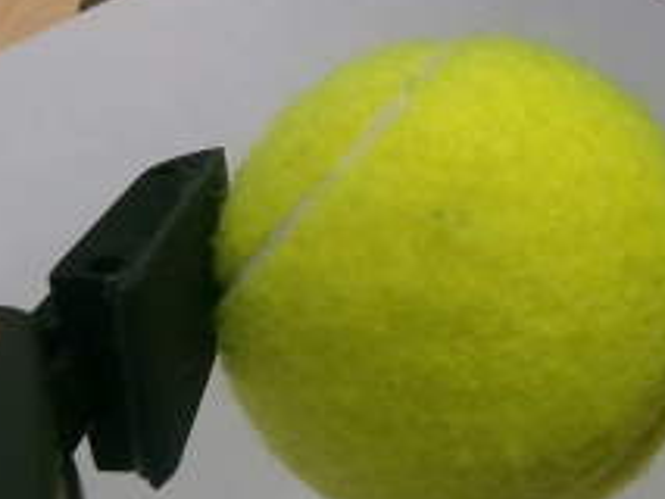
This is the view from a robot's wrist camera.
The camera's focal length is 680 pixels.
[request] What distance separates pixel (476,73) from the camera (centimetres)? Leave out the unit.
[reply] 8.6
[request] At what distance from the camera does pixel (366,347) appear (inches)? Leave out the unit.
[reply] 3.2
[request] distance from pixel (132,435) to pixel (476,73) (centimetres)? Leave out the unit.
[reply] 6.2
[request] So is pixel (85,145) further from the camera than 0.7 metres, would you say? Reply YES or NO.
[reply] NO.
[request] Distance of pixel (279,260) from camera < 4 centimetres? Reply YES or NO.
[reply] NO.
